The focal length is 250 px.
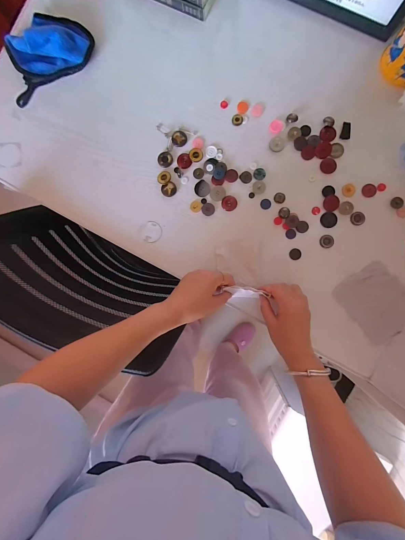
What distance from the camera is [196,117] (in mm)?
478

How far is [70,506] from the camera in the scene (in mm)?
192

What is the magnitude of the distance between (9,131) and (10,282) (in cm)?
30.6

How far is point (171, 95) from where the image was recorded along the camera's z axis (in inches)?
19.00

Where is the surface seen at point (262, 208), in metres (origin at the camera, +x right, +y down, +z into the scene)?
(0.112, -0.115, 0.466)

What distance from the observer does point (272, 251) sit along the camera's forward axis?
0.463 metres

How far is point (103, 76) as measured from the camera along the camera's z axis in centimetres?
49.2

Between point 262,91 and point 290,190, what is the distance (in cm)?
19.2

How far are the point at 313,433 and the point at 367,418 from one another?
0.826m

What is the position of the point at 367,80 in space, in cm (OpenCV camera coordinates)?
(30.6, -35.1, 46.0)

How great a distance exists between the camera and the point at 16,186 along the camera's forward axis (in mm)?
510

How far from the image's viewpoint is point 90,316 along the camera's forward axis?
48.1cm

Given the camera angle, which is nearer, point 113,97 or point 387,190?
point 387,190

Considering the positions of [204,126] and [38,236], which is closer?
[204,126]

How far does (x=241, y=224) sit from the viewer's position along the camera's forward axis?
0.467 metres

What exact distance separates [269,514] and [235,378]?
2.154 ft

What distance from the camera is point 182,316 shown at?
1.225 ft

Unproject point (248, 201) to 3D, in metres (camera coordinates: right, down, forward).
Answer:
(0.086, -0.128, 0.468)

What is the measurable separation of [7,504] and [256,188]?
487 millimetres

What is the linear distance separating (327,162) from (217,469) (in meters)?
0.495

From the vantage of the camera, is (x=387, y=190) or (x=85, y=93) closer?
(x=387, y=190)
